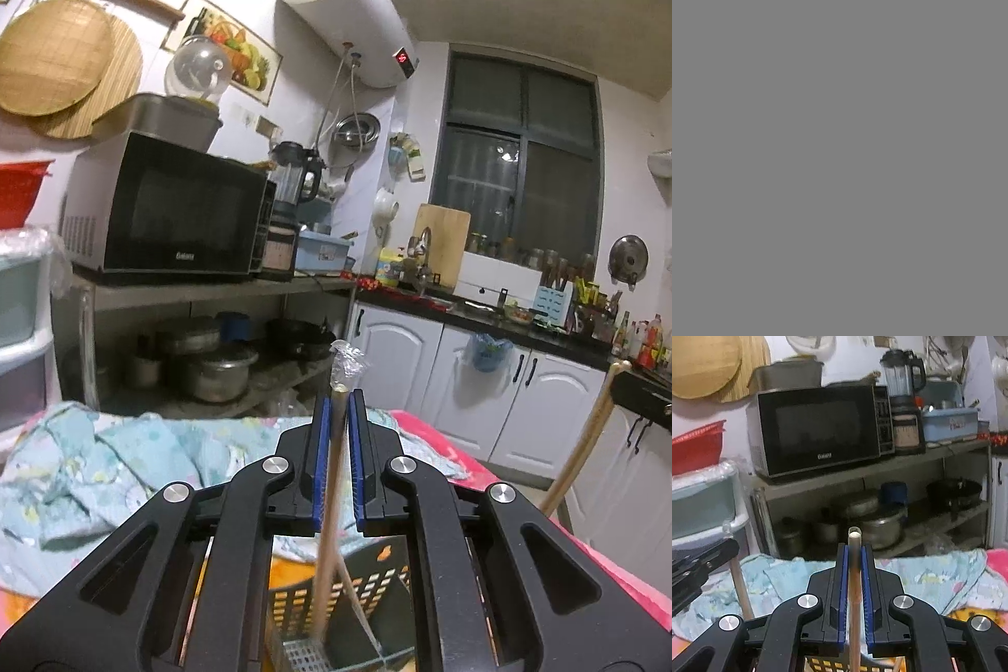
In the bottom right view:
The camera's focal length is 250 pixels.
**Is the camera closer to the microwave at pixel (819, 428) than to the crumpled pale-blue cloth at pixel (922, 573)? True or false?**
False.

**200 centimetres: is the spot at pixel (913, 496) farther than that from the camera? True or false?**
False.

